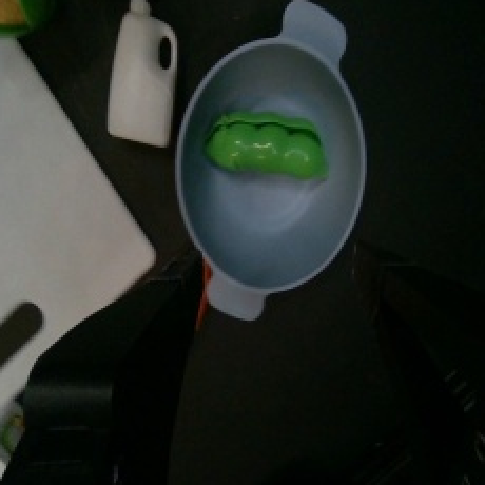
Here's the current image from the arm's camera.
The direct distance between the white cutting board @ [47, 197] and the grey-blue bowl @ [330, 230] works out to 8 inches.
Lengthwise, the pea @ [266, 146] comes in at around 3 inches.
The depth of the white bottle @ [148, 70] is 9 inches.
Measured from the camera, the white cutting board @ [47, 197] is 10 inches away.
